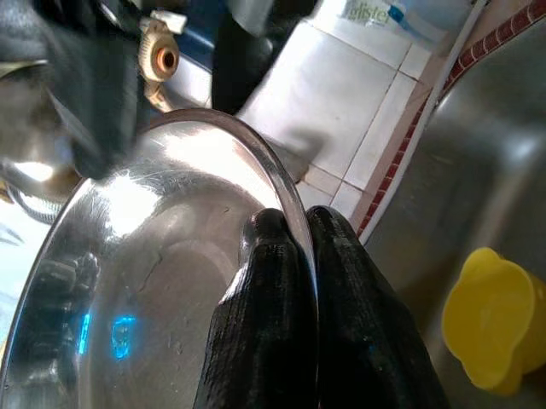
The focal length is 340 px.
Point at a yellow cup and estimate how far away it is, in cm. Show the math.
Pixel: (493, 319)
Edge pixels: (472, 382), (524, 271)
Size in pixels = √((524 − 472)² + (382 − 271)²) = 123 px
Real size ≈ 11.3 cm
Distance = focal length × real size / size in pixels = 340 × 11.3 / 123 = 31.2 cm
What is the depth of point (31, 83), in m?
0.39
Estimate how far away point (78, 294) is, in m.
0.19
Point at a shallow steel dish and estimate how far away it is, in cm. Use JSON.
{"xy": [137, 263], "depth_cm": 18.4}
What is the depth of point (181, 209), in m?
0.17
